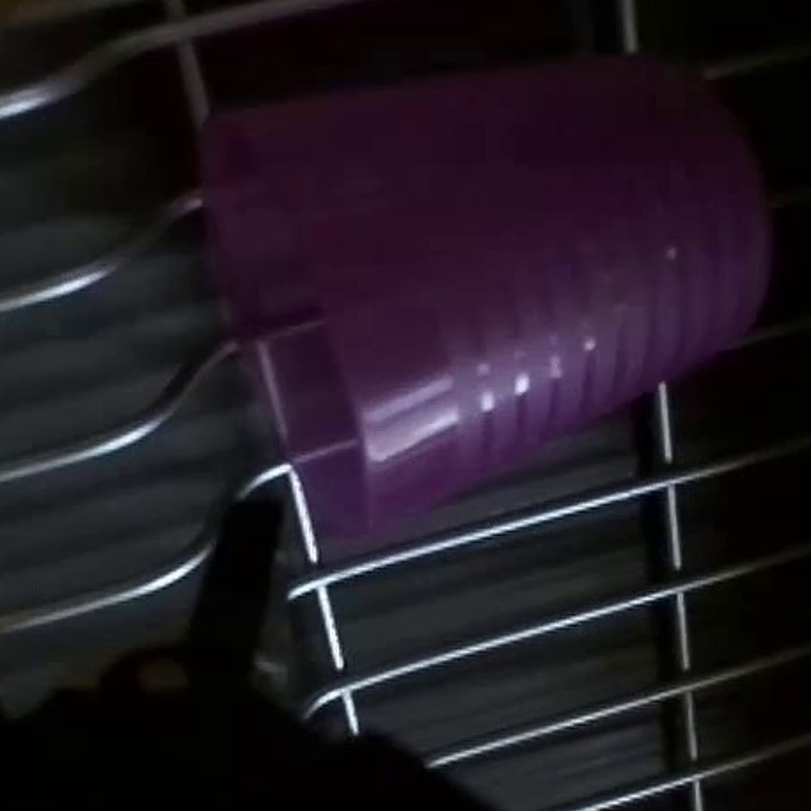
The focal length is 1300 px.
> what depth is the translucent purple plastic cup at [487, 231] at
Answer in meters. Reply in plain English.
Measured from the camera, the translucent purple plastic cup at [487, 231] is 0.200 meters away.
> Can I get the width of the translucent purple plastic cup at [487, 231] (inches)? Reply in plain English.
The real width of the translucent purple plastic cup at [487, 231] is roughly 2.5 inches.
